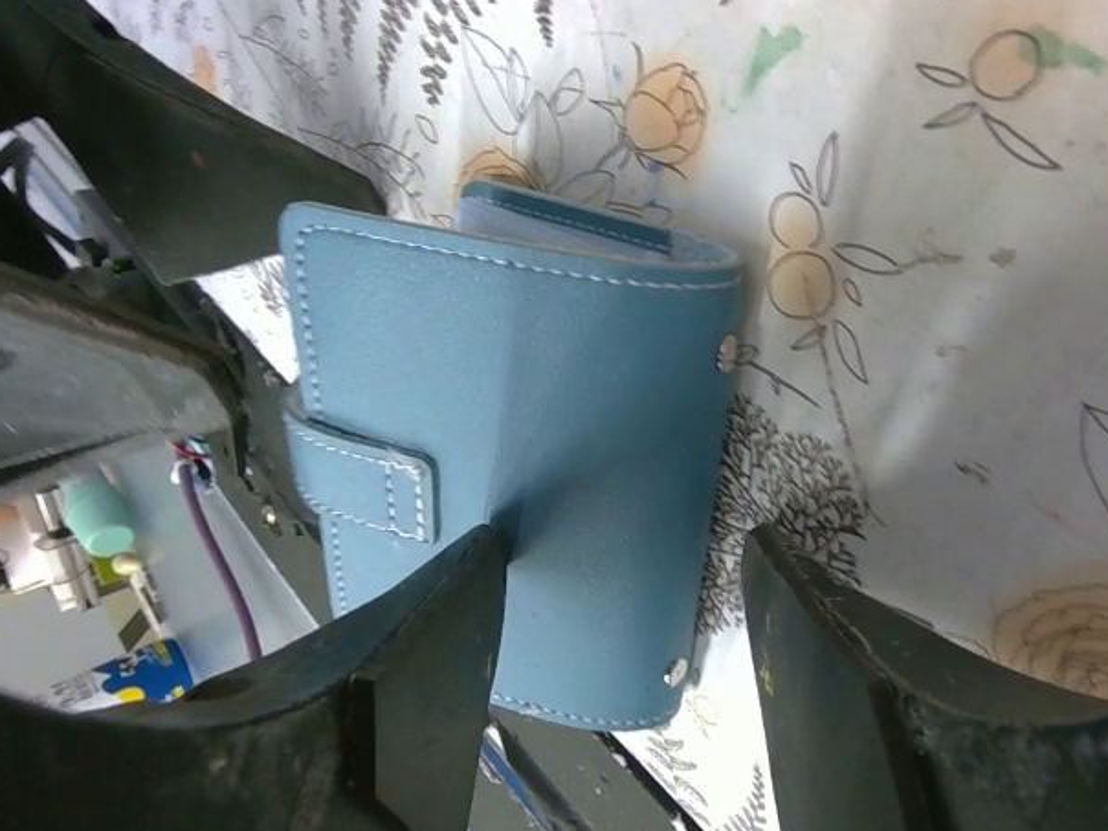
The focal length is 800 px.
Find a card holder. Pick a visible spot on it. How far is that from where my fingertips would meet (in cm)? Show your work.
Where the fingertips would meet: at (623, 539), depth ≈ 14.9 cm
Card holder: at (509, 400), depth ≈ 13.5 cm
Ahead = object depth - fingertip depth = 13.5 - 14.9 = -1.4 cm
Right of the fingertips ≈ -1.9 cm
Down from the fingertips ≈ -2.5 cm
Straight-line distance = √(ahead² + right² + down²) = √((-1.4)² + (-1.9)² + (-2.5)²) = 3.4 cm
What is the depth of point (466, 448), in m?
0.14
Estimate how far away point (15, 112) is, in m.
0.20
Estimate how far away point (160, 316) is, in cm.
37.7
